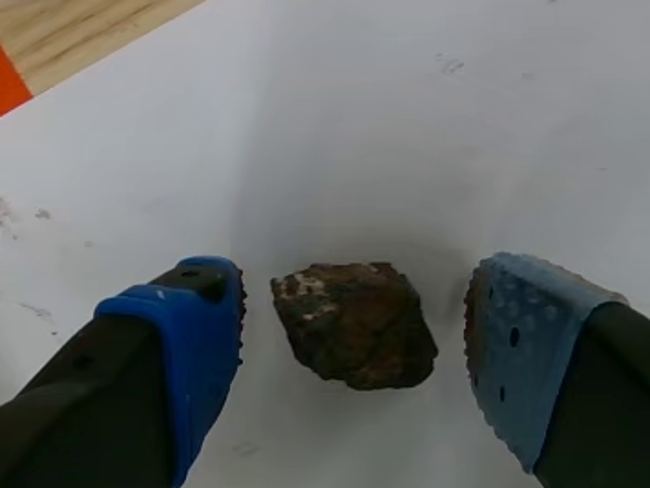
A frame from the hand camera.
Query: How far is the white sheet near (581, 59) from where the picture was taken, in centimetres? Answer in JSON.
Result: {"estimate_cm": 10.8}
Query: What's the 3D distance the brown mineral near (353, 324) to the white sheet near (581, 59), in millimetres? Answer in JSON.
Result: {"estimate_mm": 52}
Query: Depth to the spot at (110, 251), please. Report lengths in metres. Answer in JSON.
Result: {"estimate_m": 0.121}
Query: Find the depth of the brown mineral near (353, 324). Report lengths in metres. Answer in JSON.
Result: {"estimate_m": 0.113}
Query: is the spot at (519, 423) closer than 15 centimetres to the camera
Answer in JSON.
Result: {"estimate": true}
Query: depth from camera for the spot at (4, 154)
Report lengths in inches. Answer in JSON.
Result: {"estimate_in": 4.5}
